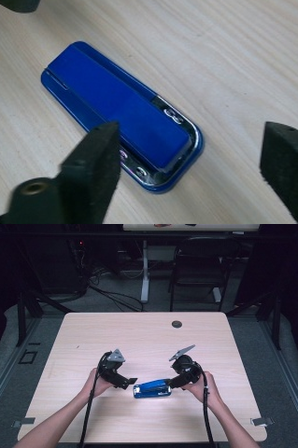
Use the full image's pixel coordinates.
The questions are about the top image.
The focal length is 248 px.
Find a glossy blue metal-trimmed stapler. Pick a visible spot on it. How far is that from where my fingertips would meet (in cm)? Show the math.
Where the fingertips would meet: pixel (189, 138), depth ≈ 11.2 cm
Glossy blue metal-trimmed stapler: pixel (120, 113), depth ≈ 17.1 cm
Forward = object depth - fingertip depth = 17.1 - 11.2 = 5.9 cm
Right of the fingertips ≈ -4.3 cm
Down from the fingertips ≈ -1.4 cm
Distance = √(forward² + right² + down²) = √(5.9² + (-4.3)² + (-1.4)²) = 7.4 cm
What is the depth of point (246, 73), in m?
0.196
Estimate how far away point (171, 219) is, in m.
0.169
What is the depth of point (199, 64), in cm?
20.0
